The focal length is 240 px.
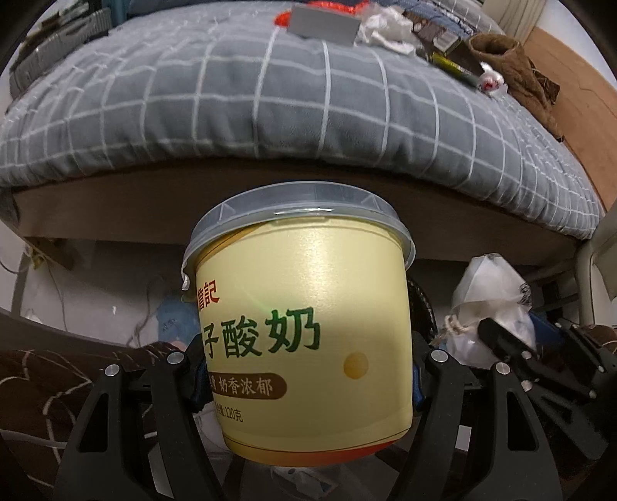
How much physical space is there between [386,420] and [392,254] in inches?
2.16

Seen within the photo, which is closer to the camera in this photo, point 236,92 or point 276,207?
point 276,207

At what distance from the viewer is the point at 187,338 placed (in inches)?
17.24

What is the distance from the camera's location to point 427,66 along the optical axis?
19.7cm

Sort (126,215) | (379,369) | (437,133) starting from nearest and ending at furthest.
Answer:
(379,369) < (437,133) < (126,215)

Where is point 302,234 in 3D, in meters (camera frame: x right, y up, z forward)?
(-0.001, 0.005, 0.066)

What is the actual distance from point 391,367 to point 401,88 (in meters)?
0.20

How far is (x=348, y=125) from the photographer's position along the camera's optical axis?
149 millimetres

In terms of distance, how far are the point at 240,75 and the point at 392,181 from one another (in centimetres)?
17.2

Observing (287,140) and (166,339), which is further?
(166,339)

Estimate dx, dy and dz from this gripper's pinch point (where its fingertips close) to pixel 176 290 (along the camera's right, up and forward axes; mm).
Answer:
(-326, -60, 400)

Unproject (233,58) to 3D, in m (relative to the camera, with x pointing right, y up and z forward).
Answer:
(-0.055, 0.147, 0.127)

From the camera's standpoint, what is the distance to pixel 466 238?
1.052ft

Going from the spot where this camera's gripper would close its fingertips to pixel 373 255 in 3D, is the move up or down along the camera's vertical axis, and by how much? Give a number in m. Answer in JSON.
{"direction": "up", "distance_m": 0.034}

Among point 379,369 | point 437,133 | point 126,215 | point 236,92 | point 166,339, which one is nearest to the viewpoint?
point 379,369

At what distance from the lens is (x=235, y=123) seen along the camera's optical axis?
146mm

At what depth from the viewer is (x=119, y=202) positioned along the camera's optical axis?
0.754ft

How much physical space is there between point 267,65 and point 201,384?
0.20 meters

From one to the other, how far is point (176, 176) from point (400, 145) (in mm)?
206

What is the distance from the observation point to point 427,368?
0.07 m

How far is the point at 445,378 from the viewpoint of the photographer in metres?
0.06

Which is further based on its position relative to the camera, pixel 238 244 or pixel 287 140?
pixel 287 140

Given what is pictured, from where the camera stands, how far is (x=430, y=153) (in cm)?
16.4

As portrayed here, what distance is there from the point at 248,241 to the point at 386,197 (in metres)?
0.21

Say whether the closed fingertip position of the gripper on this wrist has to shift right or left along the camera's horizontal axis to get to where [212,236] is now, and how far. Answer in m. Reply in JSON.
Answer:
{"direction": "left", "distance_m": 0.029}

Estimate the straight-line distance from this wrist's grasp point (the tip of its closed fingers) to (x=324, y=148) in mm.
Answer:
116

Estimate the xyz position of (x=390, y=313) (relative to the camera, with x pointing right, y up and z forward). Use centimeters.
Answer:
(2.6, -1.8, 6.8)
